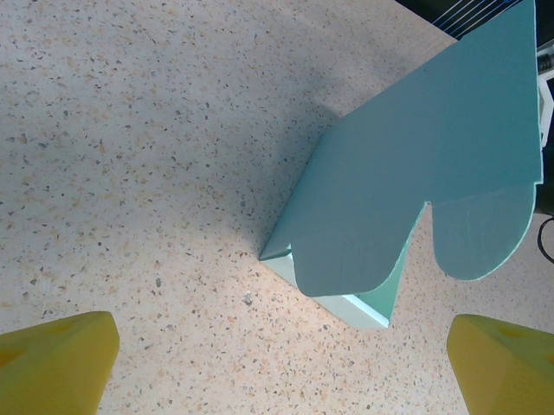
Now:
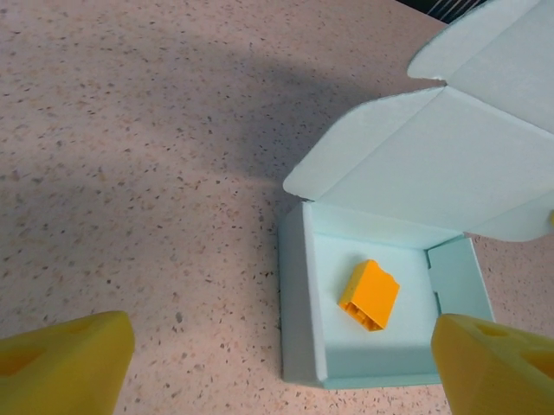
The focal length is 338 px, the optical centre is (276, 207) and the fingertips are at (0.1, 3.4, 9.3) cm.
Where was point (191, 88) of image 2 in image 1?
[194, 73]
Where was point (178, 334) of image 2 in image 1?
[156, 296]
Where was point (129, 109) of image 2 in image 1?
[133, 87]
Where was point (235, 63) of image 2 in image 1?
[237, 53]
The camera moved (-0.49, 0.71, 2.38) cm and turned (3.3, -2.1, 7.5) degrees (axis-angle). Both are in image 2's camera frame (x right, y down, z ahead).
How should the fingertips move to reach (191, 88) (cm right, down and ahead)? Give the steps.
Match in image 1: (194, 73)
Lens distortion: small
Corrected for the turn = (194, 73) rotated by (-3.3, 2.1, -7.5) degrees = (193, 107)
Shift in y = 107 - 88 = 19 px
Pixels from centre = 107 - 207 = -100 px
Depth = (focal length * move down - pixels from centre * move ahead) / shift = (338 * 0.71 - (-100) * 2.38) / 19 = (239.98 - (-238)) / 19 = 477.98 / 19 = 25.2 cm
Right of the camera = (x - centre x) * depth / focal length = (191 - 276) * 25.2 / 338 = -6.3 cm
Down from the camera = (y - centre y) * depth / focal length = (88 - 207) * 25.2 / 338 = -8.9 cm
From the fingertips = (right, down, depth) - fingertips = (-6.3, -8.9, 25.2) - (0.1, 3.4, 9.3) = (-6.4, -12.3, 15.9) cm
Between the fingers? no
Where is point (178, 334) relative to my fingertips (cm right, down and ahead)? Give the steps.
Match in image 1: (156, 296)
Lens distortion: small
Corrected for the turn = (156, 296) rotated by (-3.3, 2.1, -7.5) degrees = (182, 330)
Shift in x = 182 - 178 = 4 px, too small to triangulate
Depth by eye: about 18.2 cm
Right of the camera = (x - centre x) * depth / focal length = (178 - 276) * 18.2 / 338 = -5.3 cm
Down from the camera = (y - centre y) * depth / focal length = (334 - 207) * 18.2 / 338 = 6.8 cm
From the fingertips = (right, down, depth) - fingertips = (-5.3, 6.8, 18.2) - (0.1, 3.4, 9.3) = (-5.4, 3.4, 8.9) cm
Between the fingers? no
